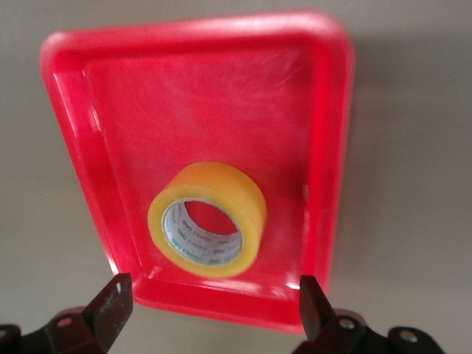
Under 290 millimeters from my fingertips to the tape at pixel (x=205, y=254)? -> yes
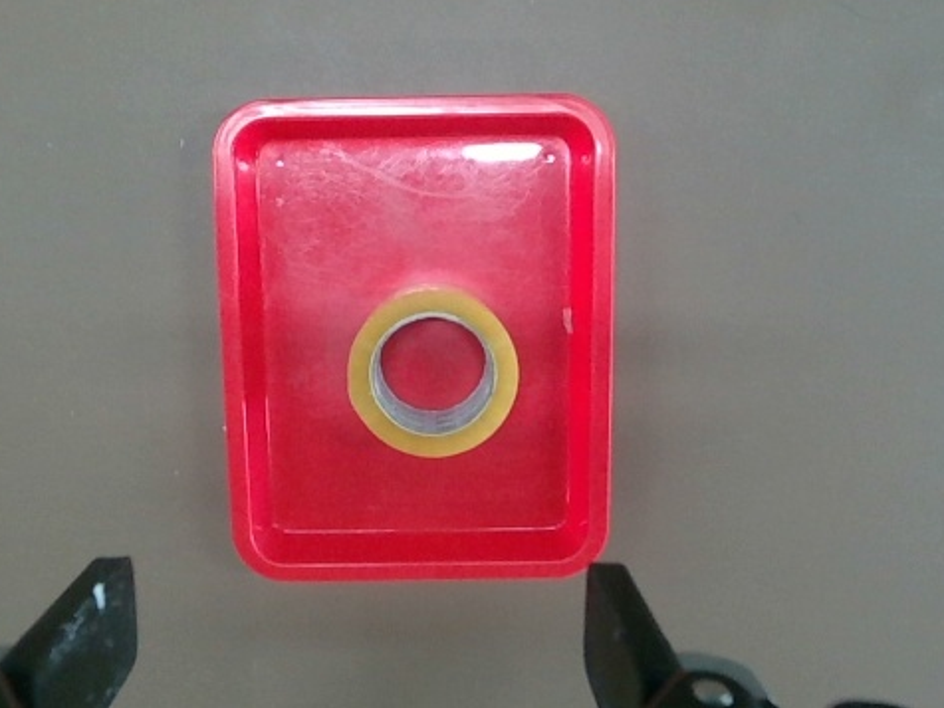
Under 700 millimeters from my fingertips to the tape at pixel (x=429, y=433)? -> yes
